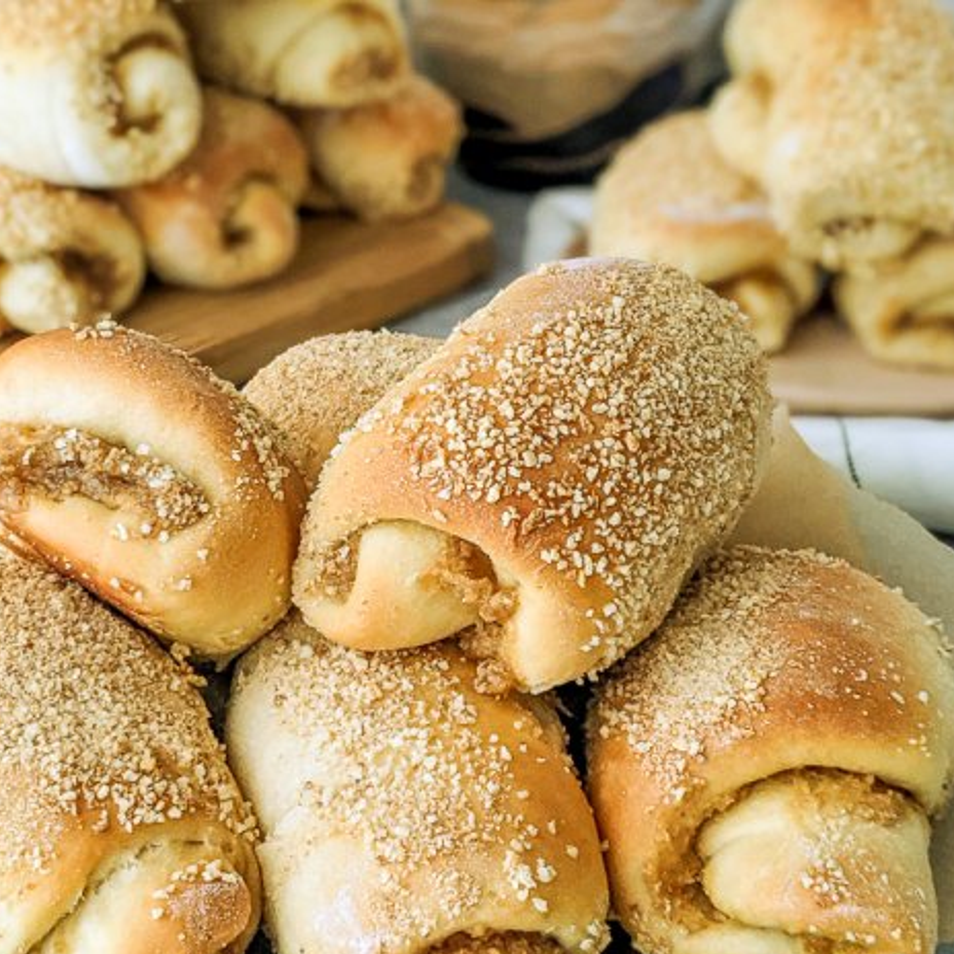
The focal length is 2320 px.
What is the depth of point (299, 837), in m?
0.419
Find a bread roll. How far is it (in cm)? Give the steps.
Location: (541, 473)
Edge pixels: (327, 634), (743, 325)
Span in pixels = √((743 − 327)² + (634 − 325)²) = 518 px
Actual span ≈ 9.5 cm
Distance = focal length × actual span ÷ span in pixels = 2320 × 9.5 ÷ 518 = 42.5 cm
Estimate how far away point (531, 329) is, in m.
0.433
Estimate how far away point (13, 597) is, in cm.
44.4
